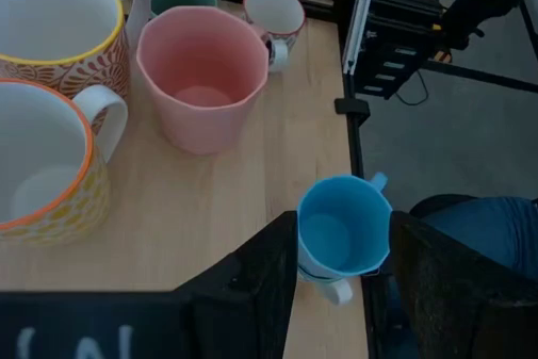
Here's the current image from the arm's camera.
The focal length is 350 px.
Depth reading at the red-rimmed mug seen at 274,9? ~39.6 cm
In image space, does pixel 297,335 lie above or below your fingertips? below
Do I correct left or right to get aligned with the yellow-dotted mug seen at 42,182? left
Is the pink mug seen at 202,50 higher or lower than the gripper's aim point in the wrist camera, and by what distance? up by 5.2 cm
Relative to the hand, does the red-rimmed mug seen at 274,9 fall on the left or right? left
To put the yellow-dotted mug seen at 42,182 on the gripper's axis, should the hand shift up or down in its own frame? down
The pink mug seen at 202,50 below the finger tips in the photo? no
